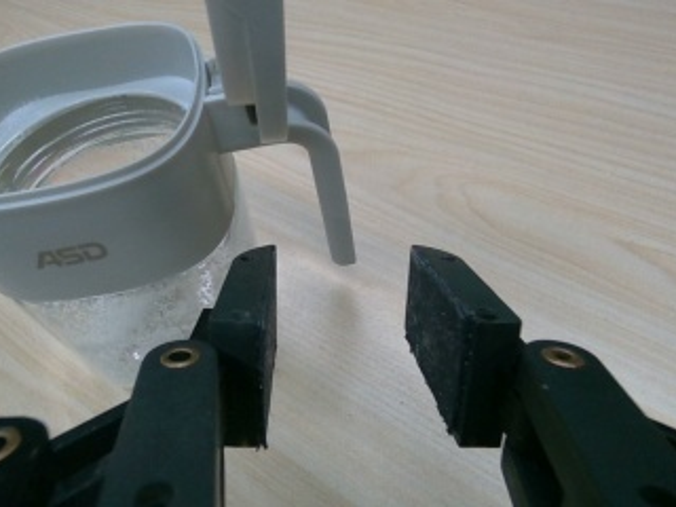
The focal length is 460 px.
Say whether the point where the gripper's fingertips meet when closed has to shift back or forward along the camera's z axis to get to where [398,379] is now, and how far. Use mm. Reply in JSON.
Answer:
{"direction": "forward", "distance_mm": 61}

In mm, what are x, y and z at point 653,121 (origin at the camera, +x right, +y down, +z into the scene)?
(168, -71, 257)

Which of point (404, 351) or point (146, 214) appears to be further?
point (404, 351)

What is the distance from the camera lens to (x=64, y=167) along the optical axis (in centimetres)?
14.9

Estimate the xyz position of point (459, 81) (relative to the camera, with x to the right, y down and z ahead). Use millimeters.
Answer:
(74, -107, 289)

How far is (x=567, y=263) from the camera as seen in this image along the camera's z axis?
20.3 centimetres

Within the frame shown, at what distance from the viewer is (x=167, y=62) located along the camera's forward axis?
137 millimetres

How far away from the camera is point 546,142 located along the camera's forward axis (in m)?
0.251

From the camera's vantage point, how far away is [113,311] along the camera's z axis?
121 millimetres

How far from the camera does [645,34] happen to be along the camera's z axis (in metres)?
0.310

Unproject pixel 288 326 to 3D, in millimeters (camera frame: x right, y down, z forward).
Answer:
(-21, 30, 188)

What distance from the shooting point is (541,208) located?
0.223 metres

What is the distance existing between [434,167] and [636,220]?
0.093 meters

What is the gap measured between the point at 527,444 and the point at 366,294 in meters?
0.127

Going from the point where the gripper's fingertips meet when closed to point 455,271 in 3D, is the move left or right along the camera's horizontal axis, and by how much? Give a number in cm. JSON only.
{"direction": "right", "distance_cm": 2.2}

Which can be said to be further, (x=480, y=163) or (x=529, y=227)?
(x=480, y=163)

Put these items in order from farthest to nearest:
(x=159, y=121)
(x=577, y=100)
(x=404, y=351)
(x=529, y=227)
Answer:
(x=577, y=100) > (x=529, y=227) > (x=404, y=351) > (x=159, y=121)

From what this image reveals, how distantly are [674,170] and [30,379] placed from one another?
1.008ft

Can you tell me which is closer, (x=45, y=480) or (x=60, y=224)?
(x=45, y=480)

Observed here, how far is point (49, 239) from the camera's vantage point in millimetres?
99

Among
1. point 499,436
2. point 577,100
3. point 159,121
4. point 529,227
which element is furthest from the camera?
point 577,100

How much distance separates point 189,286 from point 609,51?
30.7 cm

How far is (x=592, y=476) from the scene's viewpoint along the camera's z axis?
0.051 m

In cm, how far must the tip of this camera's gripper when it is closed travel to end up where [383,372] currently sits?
7.5

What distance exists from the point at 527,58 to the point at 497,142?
0.090 metres

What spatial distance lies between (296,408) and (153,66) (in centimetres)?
12.6

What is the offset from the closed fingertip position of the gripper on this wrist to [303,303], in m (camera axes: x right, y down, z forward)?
(-0.015, 0.015, 0.082)
